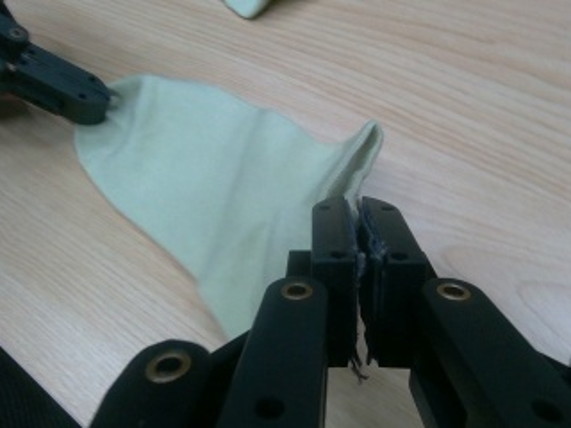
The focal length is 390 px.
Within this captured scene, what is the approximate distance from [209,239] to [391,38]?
0.154 meters

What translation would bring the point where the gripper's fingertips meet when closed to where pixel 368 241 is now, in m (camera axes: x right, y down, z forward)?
(0.002, 0.000, -0.024)

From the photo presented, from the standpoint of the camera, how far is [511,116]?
0.587ft

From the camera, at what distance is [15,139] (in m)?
0.222

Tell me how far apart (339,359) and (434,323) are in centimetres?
2.2

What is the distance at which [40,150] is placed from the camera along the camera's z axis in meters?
0.215

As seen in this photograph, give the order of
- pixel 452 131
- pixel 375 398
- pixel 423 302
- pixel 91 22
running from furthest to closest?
1. pixel 91 22
2. pixel 452 131
3. pixel 375 398
4. pixel 423 302

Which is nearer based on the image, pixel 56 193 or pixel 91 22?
pixel 56 193

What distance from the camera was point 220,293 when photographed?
0.505 ft

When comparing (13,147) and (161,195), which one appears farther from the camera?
(13,147)

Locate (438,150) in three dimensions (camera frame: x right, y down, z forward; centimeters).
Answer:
(7.1, -3.0, 17.6)

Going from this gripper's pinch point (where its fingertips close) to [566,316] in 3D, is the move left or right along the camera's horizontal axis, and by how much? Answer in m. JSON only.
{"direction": "right", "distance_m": 0.085}

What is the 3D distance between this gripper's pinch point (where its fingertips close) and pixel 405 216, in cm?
6.1

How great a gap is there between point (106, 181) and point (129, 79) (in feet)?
0.218

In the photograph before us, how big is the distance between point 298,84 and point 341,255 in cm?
15.5

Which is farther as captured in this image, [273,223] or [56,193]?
[56,193]

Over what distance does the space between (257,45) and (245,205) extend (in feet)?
0.373

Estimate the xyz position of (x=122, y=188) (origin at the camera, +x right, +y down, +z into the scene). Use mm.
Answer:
(-79, -13, 193)

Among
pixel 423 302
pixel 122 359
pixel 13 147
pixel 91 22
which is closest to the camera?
pixel 423 302

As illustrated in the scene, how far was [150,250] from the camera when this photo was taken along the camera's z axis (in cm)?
17.4

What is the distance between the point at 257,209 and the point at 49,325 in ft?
0.317

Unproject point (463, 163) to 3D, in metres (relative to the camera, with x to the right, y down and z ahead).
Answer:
(0.081, -0.023, 0.171)

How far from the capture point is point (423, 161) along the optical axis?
0.174 metres

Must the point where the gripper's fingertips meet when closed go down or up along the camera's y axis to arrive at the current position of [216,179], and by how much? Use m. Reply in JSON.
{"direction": "up", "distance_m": 0.023}

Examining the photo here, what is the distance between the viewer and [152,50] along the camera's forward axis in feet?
0.803

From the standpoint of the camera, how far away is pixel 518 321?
134 millimetres

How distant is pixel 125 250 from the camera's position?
176 millimetres
